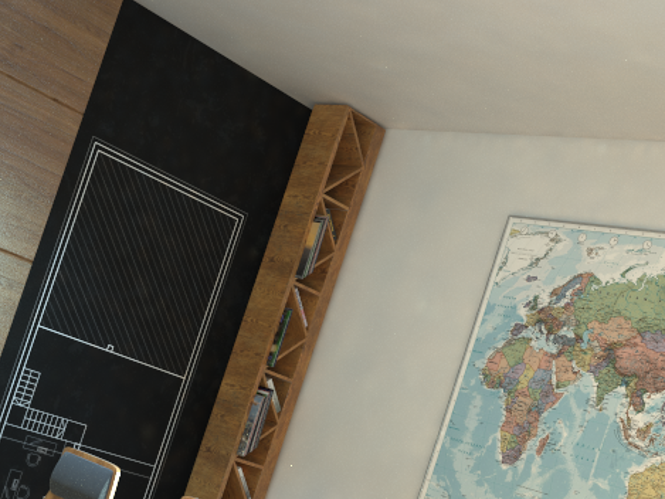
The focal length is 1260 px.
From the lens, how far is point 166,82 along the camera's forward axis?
8.04 metres

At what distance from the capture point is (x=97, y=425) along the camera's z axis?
7.92 metres

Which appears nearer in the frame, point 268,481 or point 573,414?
point 573,414

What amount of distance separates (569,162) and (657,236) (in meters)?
0.83

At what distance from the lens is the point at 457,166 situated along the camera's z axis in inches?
326

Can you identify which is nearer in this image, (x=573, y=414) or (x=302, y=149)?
(x=573, y=414)

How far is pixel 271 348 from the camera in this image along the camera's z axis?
824 centimetres

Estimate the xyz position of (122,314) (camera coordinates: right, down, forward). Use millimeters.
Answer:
(-1344, 411, 7979)

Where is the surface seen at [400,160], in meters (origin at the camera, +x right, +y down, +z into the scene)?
(0.45, -0.59, 8.63)

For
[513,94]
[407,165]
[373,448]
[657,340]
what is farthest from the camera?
[407,165]

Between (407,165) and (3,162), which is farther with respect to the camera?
(407,165)

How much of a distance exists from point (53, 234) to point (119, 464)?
1610 millimetres

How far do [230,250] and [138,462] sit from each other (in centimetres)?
157

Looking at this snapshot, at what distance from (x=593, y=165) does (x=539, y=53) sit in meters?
1.20

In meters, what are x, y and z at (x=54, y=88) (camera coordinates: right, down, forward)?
(-1.62, -0.94, 7.36)

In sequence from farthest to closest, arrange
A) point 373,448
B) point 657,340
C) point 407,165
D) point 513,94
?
1. point 407,165
2. point 373,448
3. point 513,94
4. point 657,340

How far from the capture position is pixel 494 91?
24.2ft

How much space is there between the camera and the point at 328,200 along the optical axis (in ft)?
27.9

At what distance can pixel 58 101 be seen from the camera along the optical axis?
7391 millimetres

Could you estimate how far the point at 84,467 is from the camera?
16.5 feet

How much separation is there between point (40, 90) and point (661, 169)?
3.56m

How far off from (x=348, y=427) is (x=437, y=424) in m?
0.71

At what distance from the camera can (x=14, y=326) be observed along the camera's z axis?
24.4 feet
